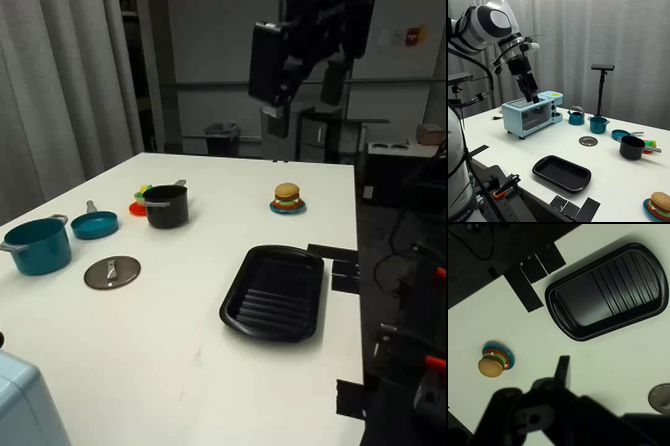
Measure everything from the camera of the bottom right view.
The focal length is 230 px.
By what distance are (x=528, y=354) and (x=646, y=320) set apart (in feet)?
1.126

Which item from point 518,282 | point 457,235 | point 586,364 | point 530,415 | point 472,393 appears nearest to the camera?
point 530,415

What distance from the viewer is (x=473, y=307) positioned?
24.97 inches

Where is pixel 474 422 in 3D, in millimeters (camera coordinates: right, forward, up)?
(-334, 952, -350)

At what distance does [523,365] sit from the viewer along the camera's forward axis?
69.3 centimetres

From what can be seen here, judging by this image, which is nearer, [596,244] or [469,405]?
[596,244]

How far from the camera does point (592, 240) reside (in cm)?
44.1

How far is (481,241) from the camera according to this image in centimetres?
133.9

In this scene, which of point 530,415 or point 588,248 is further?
point 588,248

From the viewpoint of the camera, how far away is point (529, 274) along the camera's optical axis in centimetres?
52.7

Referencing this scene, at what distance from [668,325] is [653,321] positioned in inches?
1.32

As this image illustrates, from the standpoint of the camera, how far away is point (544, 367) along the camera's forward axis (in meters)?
0.667

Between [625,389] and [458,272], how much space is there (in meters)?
1.313

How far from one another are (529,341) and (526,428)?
0.520 m

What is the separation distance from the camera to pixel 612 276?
45.3 cm

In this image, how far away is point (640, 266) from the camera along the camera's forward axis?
1.390 ft

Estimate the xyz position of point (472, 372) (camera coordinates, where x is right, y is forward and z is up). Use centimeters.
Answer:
(-28.0, 78.5, -12.4)

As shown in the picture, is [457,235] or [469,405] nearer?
[469,405]

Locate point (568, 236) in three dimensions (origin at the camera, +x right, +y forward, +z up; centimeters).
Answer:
(1.9, 45.5, 19.6)

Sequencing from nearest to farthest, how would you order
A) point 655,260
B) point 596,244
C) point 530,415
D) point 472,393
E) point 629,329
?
point 530,415
point 655,260
point 596,244
point 629,329
point 472,393

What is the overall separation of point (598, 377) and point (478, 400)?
1.561ft

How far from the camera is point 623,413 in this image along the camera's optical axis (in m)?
0.664

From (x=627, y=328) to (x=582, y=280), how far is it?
15.1cm
